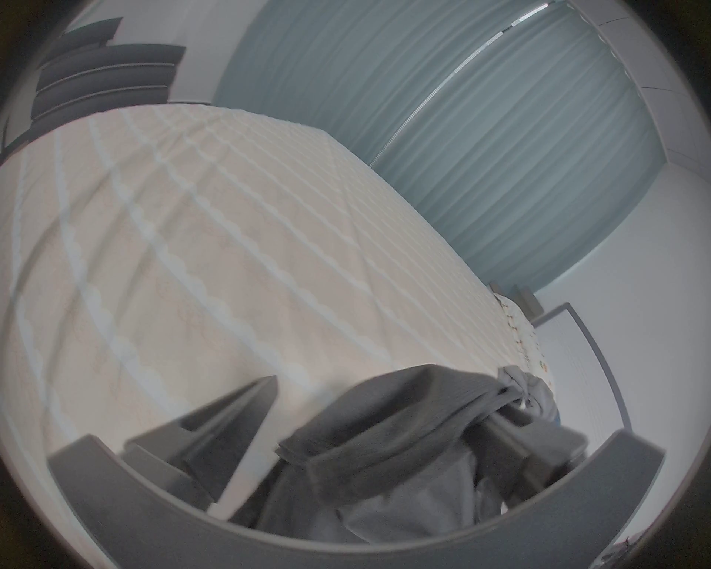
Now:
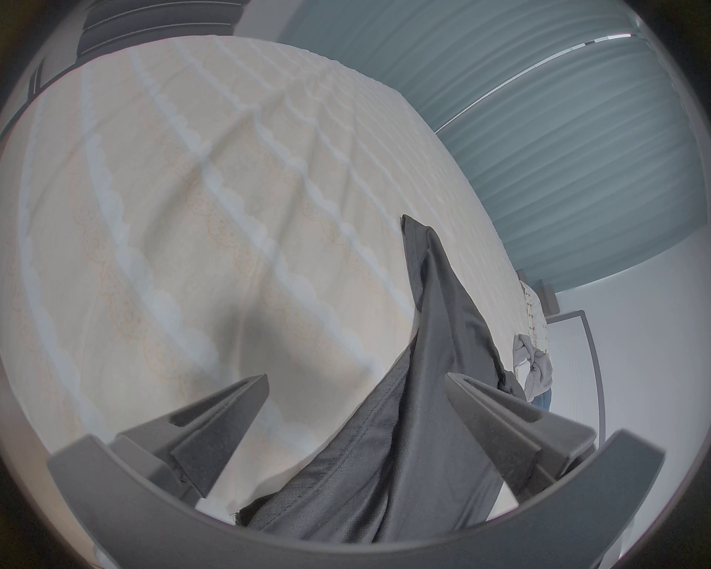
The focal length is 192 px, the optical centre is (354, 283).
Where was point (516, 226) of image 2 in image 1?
[476, 238]
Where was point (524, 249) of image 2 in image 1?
[490, 259]
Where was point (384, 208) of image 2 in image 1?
[198, 290]
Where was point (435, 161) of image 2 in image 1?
[355, 192]
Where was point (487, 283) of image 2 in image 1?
[440, 327]
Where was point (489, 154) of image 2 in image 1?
[431, 172]
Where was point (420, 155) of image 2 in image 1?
[327, 189]
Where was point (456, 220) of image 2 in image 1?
[380, 258]
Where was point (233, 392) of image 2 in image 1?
on the gripper
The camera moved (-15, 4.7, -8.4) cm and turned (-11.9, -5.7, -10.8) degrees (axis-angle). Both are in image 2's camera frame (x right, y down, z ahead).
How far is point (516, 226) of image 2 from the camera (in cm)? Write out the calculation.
In image 1: (476, 238)
Lens distortion: too large to triangulate
Estimated depth ≈ 114.6 cm
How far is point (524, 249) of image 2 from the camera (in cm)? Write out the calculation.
In image 1: (490, 259)
Lens distortion: too large to triangulate
Estimated depth ≈ 121.5 cm
